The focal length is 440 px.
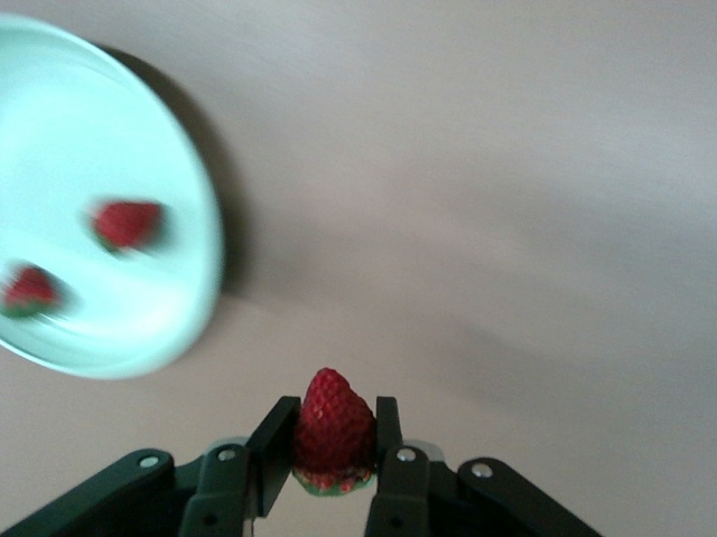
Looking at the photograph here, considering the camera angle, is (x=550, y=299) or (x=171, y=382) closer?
(x=550, y=299)

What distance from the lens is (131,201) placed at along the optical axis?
246 millimetres

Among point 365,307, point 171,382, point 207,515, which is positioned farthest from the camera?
point 171,382

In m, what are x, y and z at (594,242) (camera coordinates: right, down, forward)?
(0.120, -0.016, 0.224)

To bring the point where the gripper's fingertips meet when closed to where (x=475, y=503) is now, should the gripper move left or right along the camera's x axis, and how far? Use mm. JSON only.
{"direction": "right", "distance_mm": 37}

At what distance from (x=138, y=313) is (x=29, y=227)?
3.37 inches

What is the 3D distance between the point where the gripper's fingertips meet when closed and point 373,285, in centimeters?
10.4

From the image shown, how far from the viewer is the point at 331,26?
209 mm

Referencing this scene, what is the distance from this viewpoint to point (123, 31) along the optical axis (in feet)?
0.734

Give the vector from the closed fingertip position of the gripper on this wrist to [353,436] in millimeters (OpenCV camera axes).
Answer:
(8, -11, -29)

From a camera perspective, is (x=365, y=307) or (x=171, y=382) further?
(x=171, y=382)

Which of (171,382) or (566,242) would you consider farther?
(171,382)

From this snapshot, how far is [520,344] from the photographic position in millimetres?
249

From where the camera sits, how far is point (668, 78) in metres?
0.195

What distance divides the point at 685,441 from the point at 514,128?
0.692 ft

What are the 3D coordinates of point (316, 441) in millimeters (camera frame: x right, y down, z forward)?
(-14, 52, 134)

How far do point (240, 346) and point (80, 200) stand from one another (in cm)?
13.0

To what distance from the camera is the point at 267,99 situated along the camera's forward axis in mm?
224

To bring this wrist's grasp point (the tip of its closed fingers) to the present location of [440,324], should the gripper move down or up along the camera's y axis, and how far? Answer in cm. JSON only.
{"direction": "up", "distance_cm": 3.2}

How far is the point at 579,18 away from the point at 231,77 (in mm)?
168

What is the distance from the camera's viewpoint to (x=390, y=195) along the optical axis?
0.232 metres

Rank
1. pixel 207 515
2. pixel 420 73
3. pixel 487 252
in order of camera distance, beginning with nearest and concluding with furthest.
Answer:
pixel 207 515
pixel 420 73
pixel 487 252

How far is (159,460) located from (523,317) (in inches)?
7.74

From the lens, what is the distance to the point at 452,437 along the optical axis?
278 mm

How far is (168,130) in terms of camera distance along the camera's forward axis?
22.7 centimetres

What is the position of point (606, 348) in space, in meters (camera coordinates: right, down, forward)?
(0.137, 0.042, 0.242)

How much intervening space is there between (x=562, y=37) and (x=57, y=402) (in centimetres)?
39.7
